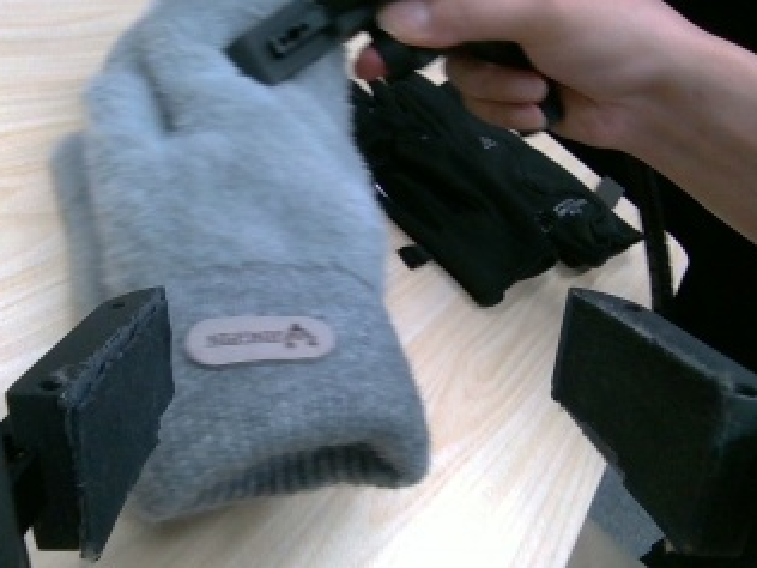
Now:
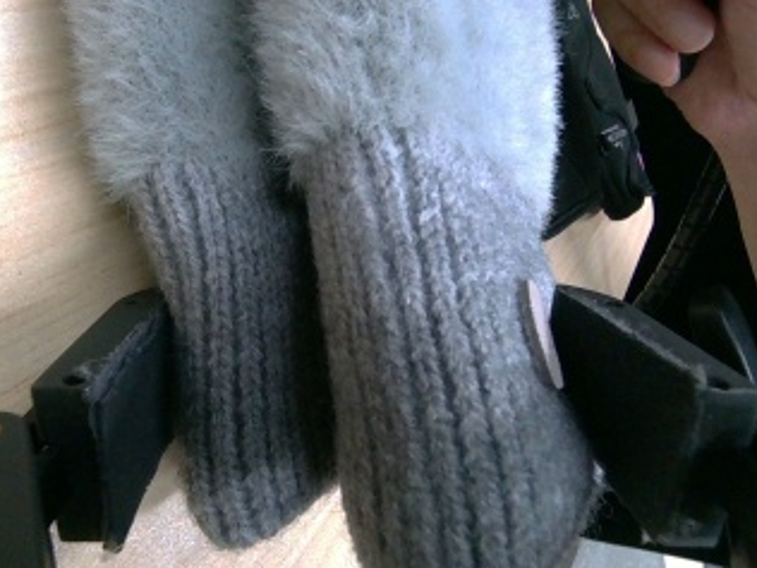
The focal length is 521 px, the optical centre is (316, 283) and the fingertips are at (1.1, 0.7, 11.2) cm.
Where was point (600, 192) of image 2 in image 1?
[554, 251]
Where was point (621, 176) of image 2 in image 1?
[585, 233]
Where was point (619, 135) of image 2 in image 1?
[576, 205]
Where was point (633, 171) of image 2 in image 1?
[604, 225]
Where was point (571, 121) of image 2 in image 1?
[501, 209]
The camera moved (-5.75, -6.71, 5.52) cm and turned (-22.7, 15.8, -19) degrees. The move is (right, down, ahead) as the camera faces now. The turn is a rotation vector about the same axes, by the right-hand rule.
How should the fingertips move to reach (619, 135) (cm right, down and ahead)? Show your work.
Match in image 1: (576, 205)
Lens distortion: small
Corrected for the turn = (576, 205) rotated by (22.7, -15.8, 19) degrees = (479, 65)
Parallax in x = 479 − 619 = -140 px
Pixels from centre = 479 − 316 = 163 px
Depth = (focal length × move right − pixels from centre × move ahead) / parallax = (521 × (-5.75) − 163 × 5.52) / (-140) = (-2995.75 − 899.76) / (-140) = -3895.51 / (-140) = 27.8 cm
Right of the camera ≈ 16.3 cm
Down from the camera ≈ -8.0 cm
From the fingertips = (right, down, depth) − fingertips = (16.3, -8.0, 27.8) − (1.1, 0.7, 11.2) = (15.2, -8.7, 16.6) cm
Between the fingers? no
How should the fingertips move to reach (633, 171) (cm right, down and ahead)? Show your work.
Match in image 1: (604, 225)
Lens distortion: small
Corrected for the turn = (604, 225) rotated by (22.7, -15.8, 19) degrees = (492, 95)
Parallax in x = 492 − 633 = -141 px
Pixels from centre = 492 − 316 = 176 px
Depth = (focal length × move right − pixels from centre × move ahead) / parallax = (521 × (-5.75) − 176 × 5.52) / (-141) = (-2995.75 − 971.52) / (-141) = -3967.27 / (-141) = 28.1 cm
Right of the camera ≈ 17.3 cm
Down from the camera ≈ -6.2 cm
From the fingertips = (right, down, depth) − fingertips = (17.3, -6.2, 28.1) − (1.1, 0.7, 11.2) = (16.2, -6.9, 16.9) cm
Between the fingers? no
